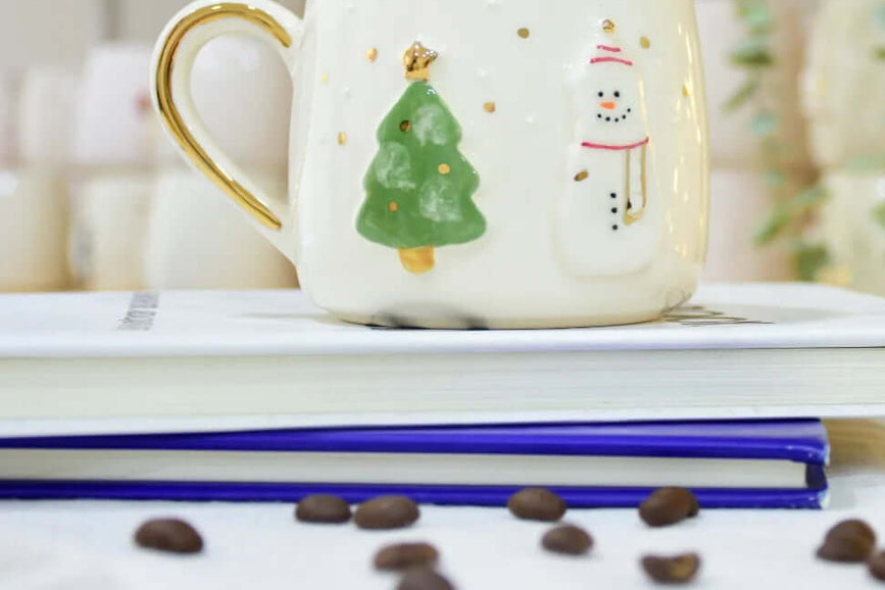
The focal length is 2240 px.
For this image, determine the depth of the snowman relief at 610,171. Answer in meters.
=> About 0.512 m from the camera.
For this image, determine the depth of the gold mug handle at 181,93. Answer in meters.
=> About 0.550 m from the camera.
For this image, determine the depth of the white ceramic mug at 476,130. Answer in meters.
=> About 0.507 m from the camera.
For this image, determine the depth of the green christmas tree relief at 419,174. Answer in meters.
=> About 0.506 m from the camera.
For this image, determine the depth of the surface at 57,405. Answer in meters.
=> About 0.477 m from the camera.
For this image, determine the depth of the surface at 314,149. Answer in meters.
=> About 0.527 m from the camera.
